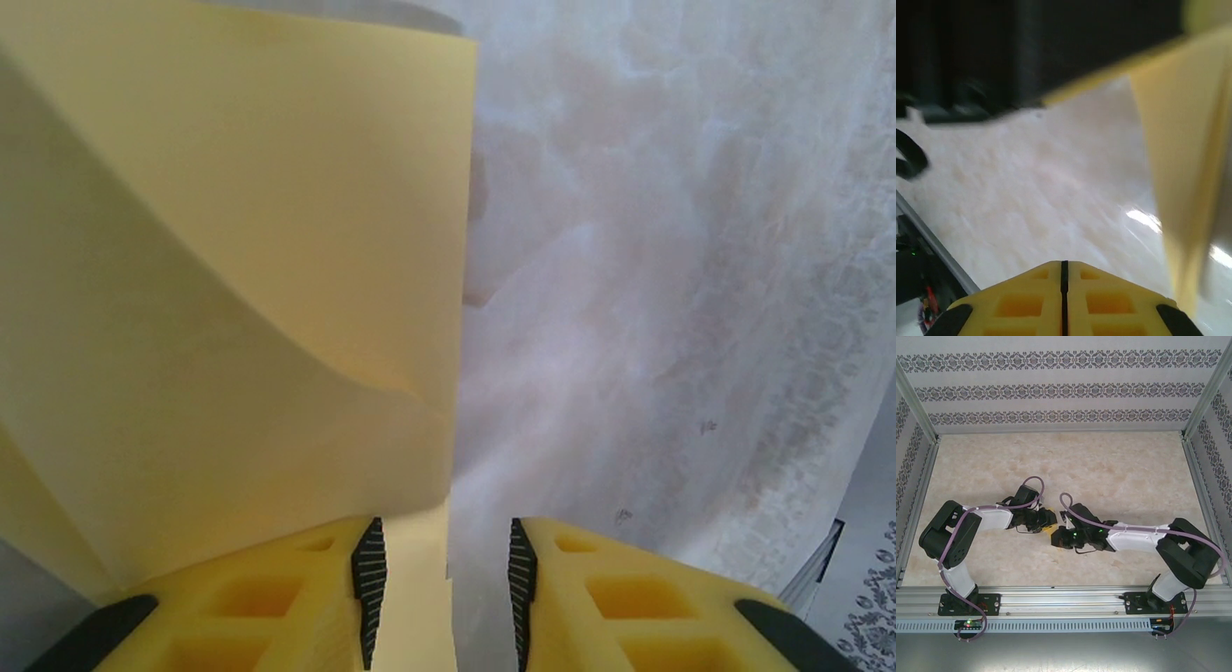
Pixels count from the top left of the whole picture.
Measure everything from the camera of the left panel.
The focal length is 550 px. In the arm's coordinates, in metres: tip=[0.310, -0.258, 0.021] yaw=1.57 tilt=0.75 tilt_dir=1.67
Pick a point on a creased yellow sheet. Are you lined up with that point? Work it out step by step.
Creased yellow sheet: at (237, 280)
Going straight down, the gripper lands at: (411, 517)
Gap right in the image ≈ -0.026 m
Gap up in the image ≈ 0.049 m
Image right, in the arm's axes = (cos(yaw), sin(yaw)) = (cos(1.57), sin(1.57)) = (0.001, 1.000)
Image up, in the arm's axes = (-sin(yaw), cos(yaw)) = (-1.000, 0.001)
Move = gap right * image right + gap up * image up = -0.026 * (0.001, 1.000) + 0.049 * (-1.000, 0.001) = (-0.049, -0.026) m
Goal = tip + move = (0.310, -0.258) + (-0.049, -0.026) = (0.261, -0.284) m
Distance to move = sqrt((-0.049)^2 + (-0.026)^2) = 0.055 m
Lined up (within 0.02 m)? 0.055 >= 0.02, so no
